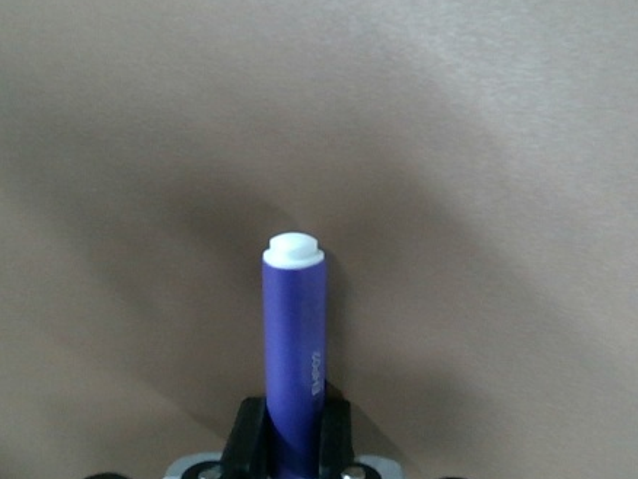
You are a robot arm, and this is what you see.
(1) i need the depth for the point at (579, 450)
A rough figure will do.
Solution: Somewhere near 15 cm.
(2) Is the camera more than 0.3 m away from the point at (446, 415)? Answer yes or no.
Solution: No.
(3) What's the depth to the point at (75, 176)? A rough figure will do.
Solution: Roughly 14 cm from the viewpoint.
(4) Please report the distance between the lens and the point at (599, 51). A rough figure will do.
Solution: 12 cm.
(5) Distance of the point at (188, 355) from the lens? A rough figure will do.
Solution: The camera is 15 cm from the point at (188, 355).
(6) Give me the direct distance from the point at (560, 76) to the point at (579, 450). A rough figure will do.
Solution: Around 10 cm.
